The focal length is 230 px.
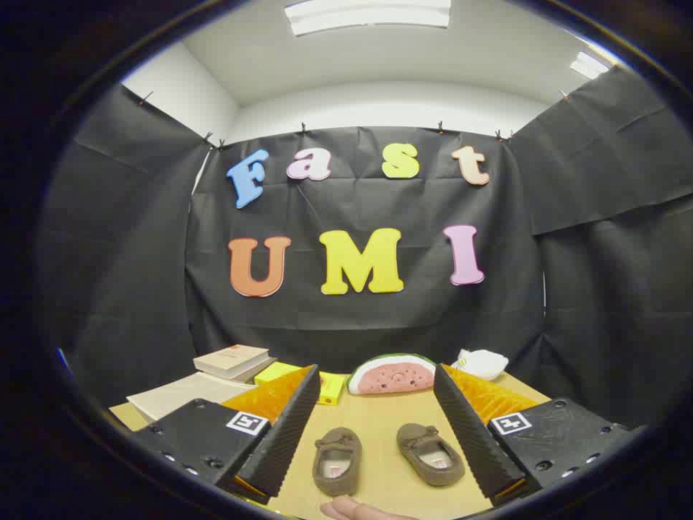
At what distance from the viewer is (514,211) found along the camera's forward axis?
88.2 centimetres

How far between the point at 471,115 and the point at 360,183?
1.008 m

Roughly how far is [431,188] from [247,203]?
3.181 feet

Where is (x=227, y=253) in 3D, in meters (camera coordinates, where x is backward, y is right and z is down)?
(-1.131, -0.642, -0.044)

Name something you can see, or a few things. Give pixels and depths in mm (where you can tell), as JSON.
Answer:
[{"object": "wooden table", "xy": [379, 419], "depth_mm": 460}, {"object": "yellow box", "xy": [330, 388], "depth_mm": 602}, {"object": "flat beige sheet", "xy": [180, 393]}, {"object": "watermelon-slice plush", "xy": [391, 374], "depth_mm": 602}]

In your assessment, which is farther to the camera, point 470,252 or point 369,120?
point 369,120

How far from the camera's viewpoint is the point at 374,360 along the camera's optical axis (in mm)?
653

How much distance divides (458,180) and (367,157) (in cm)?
48.9

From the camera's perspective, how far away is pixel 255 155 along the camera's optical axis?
4.017 feet

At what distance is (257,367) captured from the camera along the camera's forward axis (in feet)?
2.299

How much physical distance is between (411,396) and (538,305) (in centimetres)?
74.5

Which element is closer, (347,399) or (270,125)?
(347,399)

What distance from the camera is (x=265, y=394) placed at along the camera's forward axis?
0.099 metres

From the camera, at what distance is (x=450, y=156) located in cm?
105.2

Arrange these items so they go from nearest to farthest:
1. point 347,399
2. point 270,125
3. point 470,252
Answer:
point 347,399, point 470,252, point 270,125

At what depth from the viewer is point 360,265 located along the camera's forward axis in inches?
39.68

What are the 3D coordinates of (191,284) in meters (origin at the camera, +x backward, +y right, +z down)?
(-1.051, -0.857, 0.141)

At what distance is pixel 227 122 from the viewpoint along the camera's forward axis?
1.423 meters
